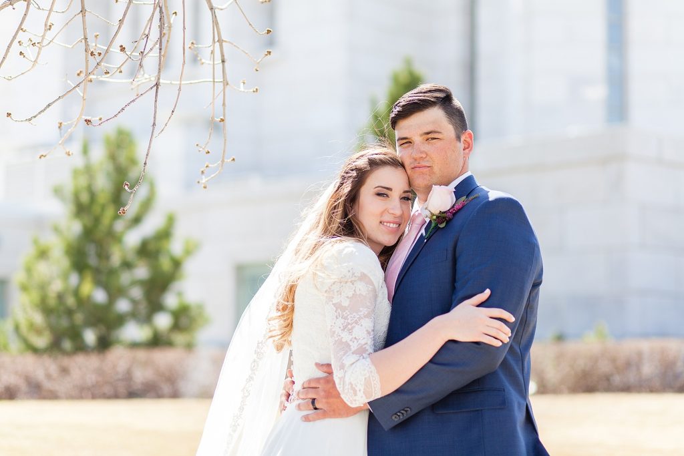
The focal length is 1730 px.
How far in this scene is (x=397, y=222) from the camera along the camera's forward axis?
24.9 ft

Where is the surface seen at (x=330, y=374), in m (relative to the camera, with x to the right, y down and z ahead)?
(-0.05, 0.61, 7.15)

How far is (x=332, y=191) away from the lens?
770 centimetres

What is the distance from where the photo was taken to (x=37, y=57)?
28.8 ft

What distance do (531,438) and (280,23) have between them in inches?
1491

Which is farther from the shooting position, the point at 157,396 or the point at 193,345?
the point at 193,345

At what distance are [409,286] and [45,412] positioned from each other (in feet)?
37.2

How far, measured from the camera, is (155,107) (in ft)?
25.9

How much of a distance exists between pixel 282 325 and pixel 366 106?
1368 inches

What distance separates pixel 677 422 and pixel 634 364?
600 cm

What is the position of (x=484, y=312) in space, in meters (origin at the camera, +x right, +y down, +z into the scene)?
(0.54, 0.32, 6.51)

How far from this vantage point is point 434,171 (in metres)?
7.61

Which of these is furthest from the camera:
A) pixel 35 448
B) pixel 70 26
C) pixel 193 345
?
pixel 70 26

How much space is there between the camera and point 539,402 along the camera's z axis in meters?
19.4

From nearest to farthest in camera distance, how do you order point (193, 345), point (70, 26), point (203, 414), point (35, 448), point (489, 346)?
point (489, 346)
point (35, 448)
point (203, 414)
point (193, 345)
point (70, 26)

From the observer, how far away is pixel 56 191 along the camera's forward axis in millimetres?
27414

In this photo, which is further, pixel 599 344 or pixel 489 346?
pixel 599 344

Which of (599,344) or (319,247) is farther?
(599,344)

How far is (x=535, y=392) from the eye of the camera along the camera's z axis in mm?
21953

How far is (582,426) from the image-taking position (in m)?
15.3

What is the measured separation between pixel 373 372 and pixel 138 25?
1697 inches

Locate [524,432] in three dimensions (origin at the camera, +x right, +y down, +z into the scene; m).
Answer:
(0.74, 0.82, 6.96)

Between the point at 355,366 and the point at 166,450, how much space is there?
6439 millimetres
